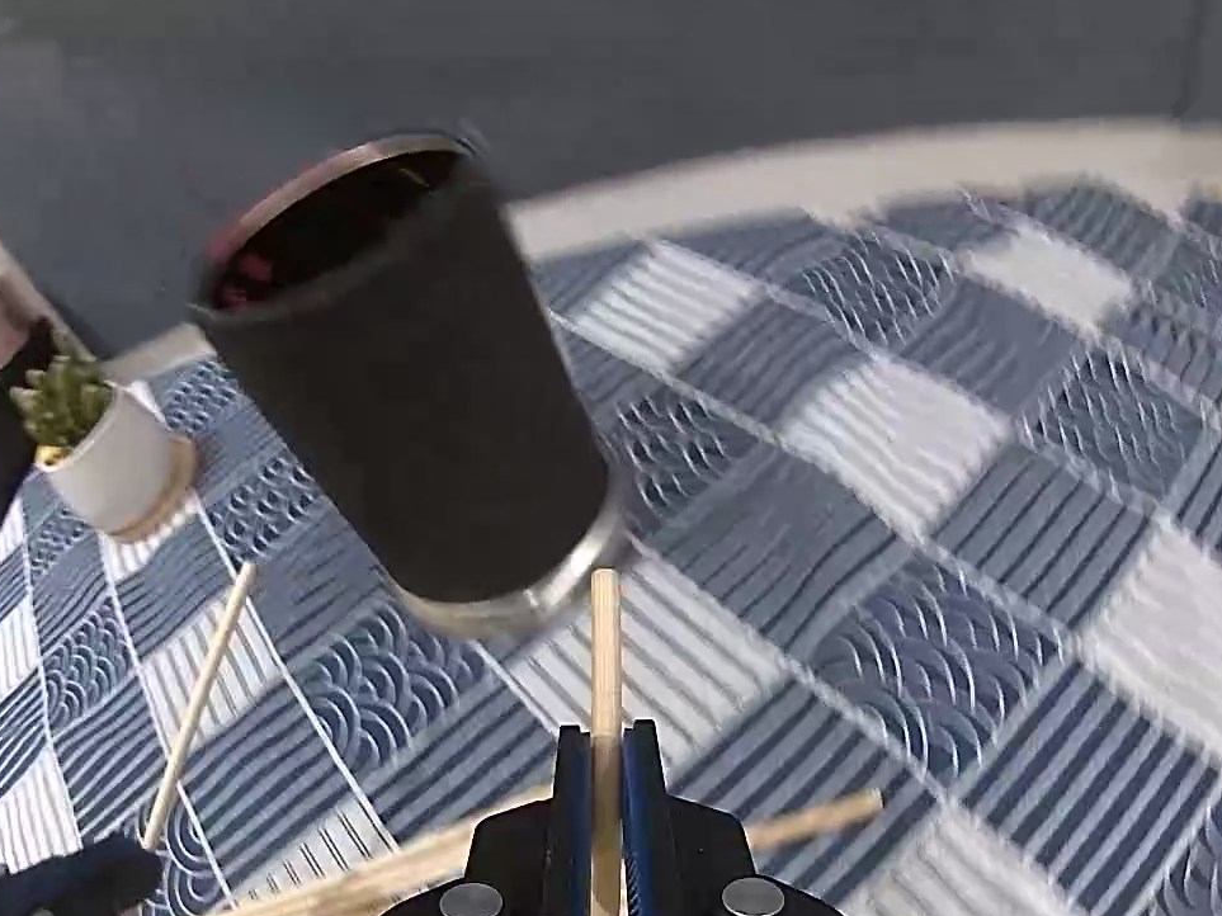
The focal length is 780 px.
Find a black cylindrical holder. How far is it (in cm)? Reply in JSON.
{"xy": [369, 298], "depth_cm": 19.4}
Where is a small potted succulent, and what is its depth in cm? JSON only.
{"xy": [108, 453], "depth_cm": 38.3}
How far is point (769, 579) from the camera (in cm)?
28.8
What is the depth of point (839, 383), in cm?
32.9
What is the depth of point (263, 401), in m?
0.23
